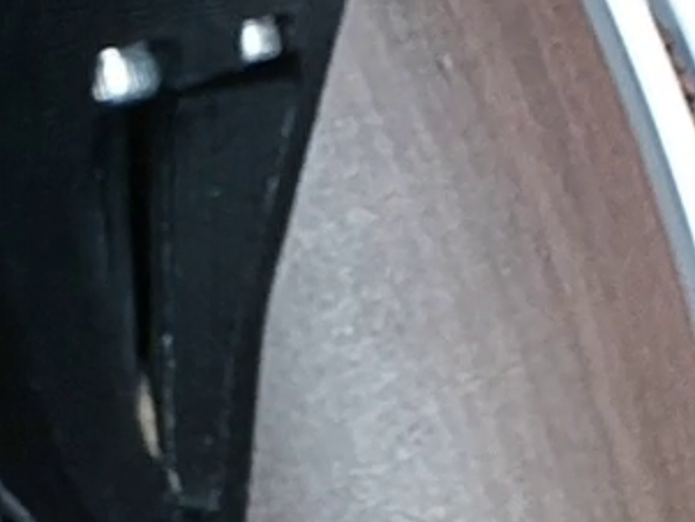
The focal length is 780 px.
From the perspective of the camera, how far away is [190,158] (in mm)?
70

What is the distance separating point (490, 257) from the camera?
0.123m

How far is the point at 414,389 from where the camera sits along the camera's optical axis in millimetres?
115

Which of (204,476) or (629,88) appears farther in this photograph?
(629,88)

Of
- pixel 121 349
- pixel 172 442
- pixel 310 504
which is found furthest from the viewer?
pixel 310 504

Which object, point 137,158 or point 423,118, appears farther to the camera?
point 423,118

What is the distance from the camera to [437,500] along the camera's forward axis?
0.370 ft

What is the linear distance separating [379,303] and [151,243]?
0.168 ft

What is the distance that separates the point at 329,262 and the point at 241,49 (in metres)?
0.056

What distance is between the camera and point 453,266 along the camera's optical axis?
0.394 feet

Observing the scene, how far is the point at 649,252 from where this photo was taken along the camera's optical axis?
0.437 feet

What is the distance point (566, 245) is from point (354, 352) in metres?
0.042

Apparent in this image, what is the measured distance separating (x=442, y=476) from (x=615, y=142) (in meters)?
0.067

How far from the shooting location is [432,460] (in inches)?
4.47

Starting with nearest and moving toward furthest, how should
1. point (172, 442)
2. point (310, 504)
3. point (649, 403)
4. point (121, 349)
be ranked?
point (121, 349) → point (172, 442) → point (310, 504) → point (649, 403)

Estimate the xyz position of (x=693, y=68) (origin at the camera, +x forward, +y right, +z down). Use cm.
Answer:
(14.5, 7.1, -3.9)

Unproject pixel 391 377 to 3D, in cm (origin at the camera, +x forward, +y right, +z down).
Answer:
(11.4, 0.7, 1.7)

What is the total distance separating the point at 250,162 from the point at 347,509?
57 mm

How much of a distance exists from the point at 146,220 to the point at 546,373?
0.076 m

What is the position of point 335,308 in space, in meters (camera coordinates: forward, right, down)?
(0.113, -0.002, 0.007)

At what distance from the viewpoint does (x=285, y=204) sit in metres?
0.079

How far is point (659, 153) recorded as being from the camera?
13.8 centimetres
